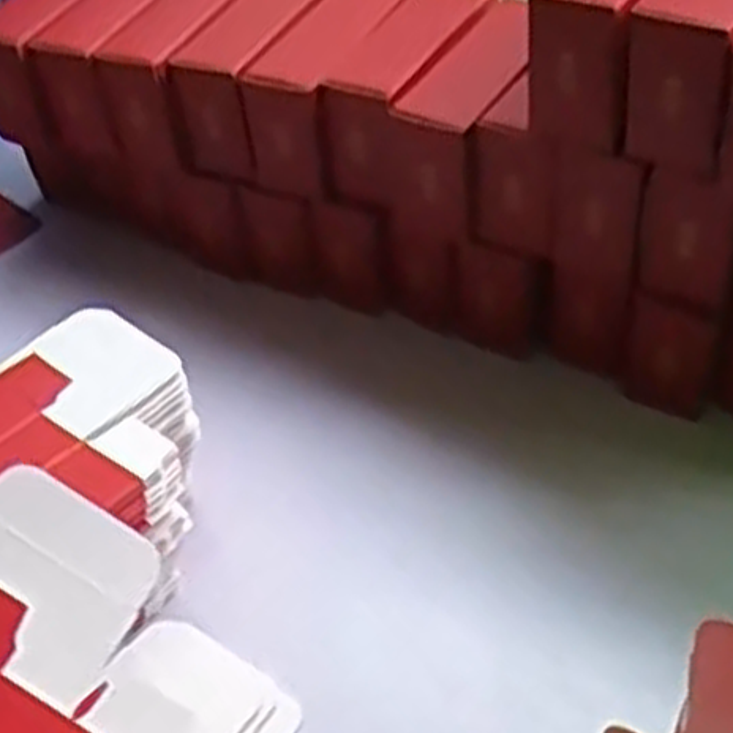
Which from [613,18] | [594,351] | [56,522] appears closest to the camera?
[56,522]

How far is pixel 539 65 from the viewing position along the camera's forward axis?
39.1 centimetres

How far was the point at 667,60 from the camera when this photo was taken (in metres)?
0.362

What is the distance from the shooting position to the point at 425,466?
1.514 ft

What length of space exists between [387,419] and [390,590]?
7.3cm

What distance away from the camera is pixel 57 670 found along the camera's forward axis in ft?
0.975

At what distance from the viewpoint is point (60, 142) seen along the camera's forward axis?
519 millimetres

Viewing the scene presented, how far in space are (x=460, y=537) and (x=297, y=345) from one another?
108 mm

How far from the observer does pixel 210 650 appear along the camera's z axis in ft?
1.225

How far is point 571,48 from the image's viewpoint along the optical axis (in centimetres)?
38.1

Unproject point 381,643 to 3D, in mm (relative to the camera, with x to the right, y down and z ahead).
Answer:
(5, 96, 414)

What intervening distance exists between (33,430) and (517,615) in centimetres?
17.8

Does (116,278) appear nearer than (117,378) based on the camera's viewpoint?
No

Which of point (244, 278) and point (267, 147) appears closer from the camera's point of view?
point (267, 147)

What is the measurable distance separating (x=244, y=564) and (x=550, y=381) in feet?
0.468

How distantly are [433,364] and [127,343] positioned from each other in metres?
0.134

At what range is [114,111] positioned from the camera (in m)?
0.496

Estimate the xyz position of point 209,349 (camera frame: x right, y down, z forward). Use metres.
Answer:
(-0.064, -0.007, 0.489)

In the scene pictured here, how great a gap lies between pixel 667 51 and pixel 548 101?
4.8 cm

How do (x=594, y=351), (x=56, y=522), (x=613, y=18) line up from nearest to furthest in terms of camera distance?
(x=56, y=522) → (x=613, y=18) → (x=594, y=351)

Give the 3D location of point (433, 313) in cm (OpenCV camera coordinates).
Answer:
(2.7, -2.1, 48.9)

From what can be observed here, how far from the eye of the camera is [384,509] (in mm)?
448

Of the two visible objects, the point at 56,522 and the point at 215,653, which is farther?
the point at 215,653
